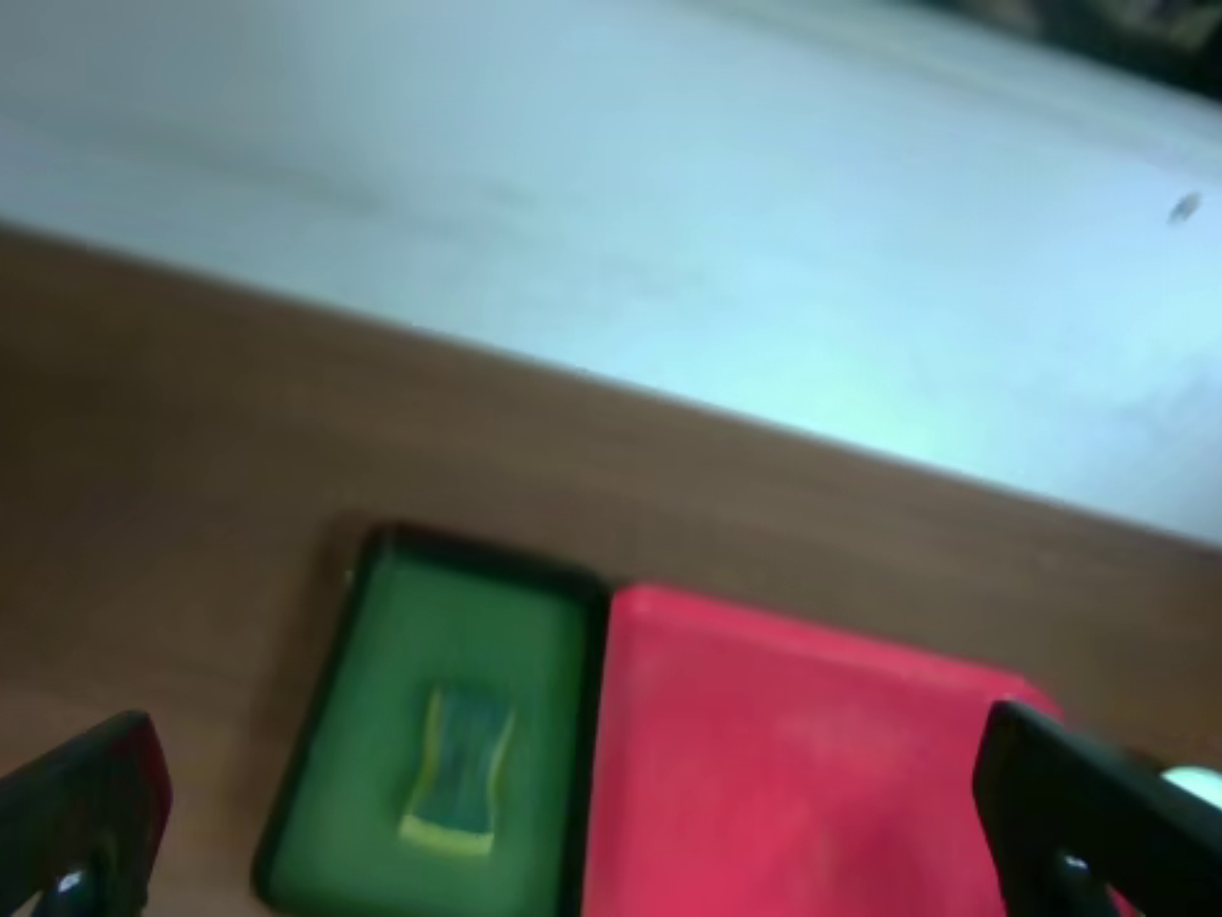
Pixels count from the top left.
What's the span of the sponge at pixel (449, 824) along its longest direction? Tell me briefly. close to 4.2 inches
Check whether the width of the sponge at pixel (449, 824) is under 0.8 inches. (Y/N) N
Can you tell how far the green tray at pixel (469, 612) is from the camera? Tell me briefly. About 24.3 inches from the camera.
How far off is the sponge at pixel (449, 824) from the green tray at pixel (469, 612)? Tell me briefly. Best guess: 6.3 inches.
